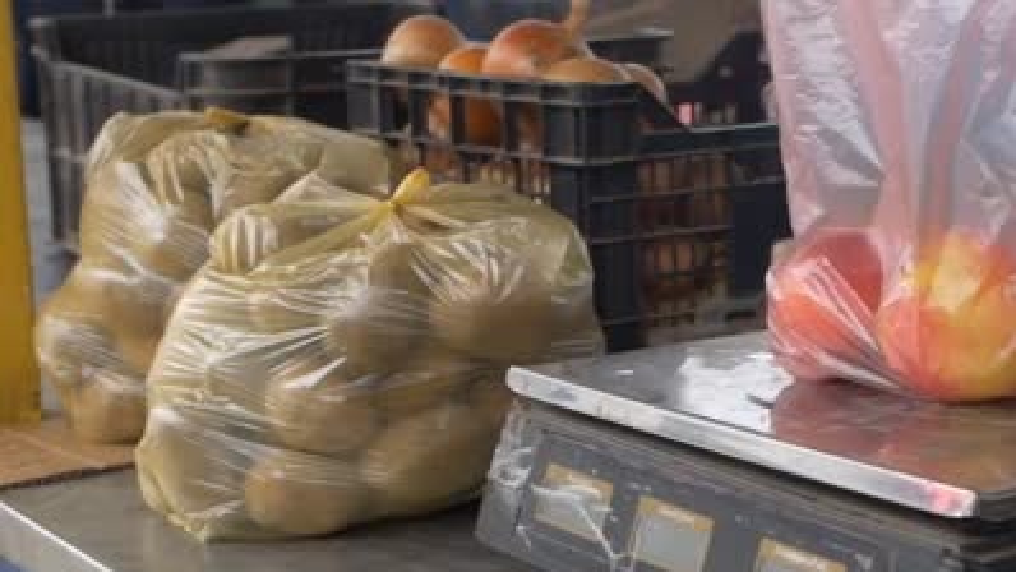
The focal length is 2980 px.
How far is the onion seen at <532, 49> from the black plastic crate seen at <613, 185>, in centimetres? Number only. 14
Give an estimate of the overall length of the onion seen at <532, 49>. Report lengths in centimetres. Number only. 7
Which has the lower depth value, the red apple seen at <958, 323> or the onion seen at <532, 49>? red apple
